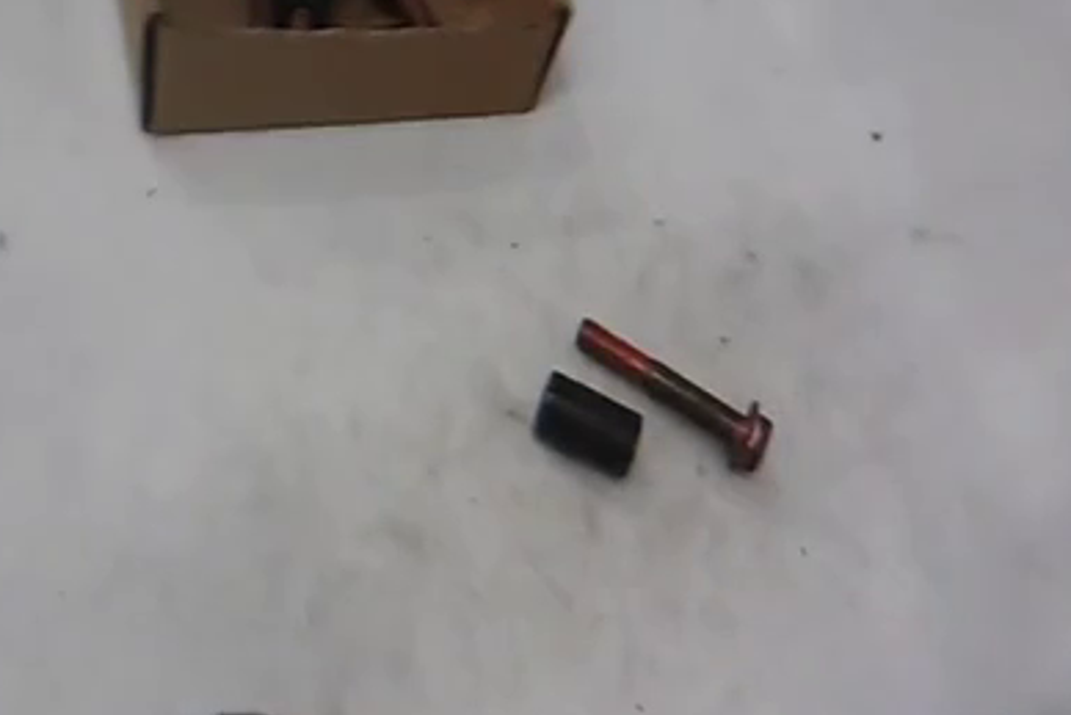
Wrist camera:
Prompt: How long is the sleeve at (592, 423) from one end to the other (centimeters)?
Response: 2.8 centimeters

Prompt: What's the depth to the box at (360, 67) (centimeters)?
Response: 38.5 centimeters

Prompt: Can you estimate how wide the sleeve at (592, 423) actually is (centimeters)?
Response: 2.0 centimeters

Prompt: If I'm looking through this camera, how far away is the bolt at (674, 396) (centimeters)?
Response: 37.9 centimeters

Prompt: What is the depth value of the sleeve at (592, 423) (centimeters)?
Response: 35.7 centimeters

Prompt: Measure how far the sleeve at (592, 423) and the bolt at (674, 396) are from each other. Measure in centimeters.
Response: 3.3 centimeters

